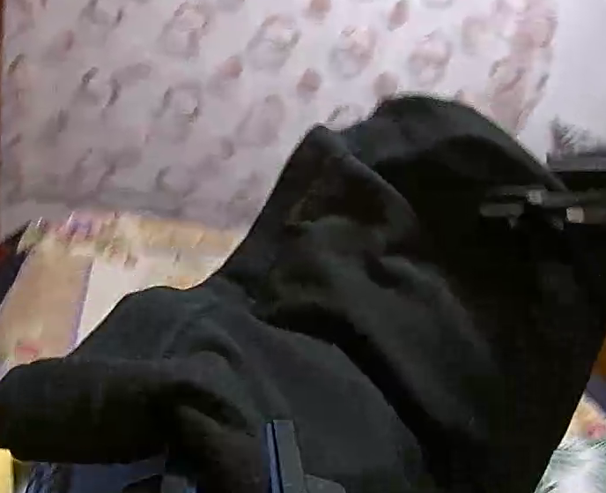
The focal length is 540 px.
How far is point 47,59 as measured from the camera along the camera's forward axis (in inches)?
70.43

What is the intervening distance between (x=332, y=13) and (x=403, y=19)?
0.27 metres

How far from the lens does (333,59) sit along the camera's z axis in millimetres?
1957

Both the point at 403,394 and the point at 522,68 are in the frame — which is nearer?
the point at 403,394

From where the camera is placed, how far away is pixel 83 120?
6.284 ft

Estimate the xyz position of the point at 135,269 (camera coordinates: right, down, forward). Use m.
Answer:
(-0.371, 0.048, 1.168)

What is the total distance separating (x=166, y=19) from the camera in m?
1.81

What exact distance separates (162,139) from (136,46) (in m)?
0.37

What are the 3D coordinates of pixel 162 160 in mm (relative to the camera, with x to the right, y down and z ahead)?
(-529, -337, 2021)

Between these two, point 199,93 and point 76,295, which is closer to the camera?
point 76,295

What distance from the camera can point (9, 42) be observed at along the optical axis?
5.674 feet

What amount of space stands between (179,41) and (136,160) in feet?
1.59

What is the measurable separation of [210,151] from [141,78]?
1.256ft

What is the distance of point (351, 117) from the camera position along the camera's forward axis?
2.05 metres

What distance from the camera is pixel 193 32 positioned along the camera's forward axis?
1846mm

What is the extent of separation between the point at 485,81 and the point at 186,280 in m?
1.50

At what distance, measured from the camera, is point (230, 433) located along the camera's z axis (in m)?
0.10

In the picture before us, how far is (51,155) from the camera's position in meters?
1.95

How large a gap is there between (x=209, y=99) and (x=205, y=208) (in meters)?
0.43

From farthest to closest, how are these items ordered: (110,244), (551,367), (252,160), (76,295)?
(252,160) > (110,244) > (76,295) > (551,367)

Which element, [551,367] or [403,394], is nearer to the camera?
[403,394]

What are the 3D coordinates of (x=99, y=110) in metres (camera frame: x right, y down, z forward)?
(-0.750, -0.526, 1.908)

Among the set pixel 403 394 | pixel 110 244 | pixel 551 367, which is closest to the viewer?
pixel 403 394
